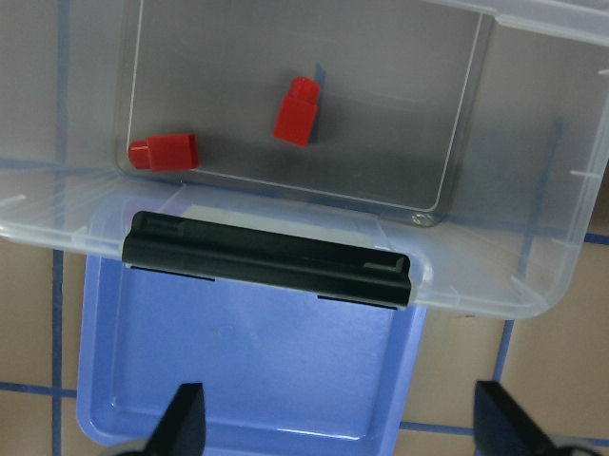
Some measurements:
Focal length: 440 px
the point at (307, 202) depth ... 0.433 m
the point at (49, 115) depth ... 0.407 m
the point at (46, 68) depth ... 0.399 m
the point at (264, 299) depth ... 0.453 m
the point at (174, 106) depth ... 0.410 m
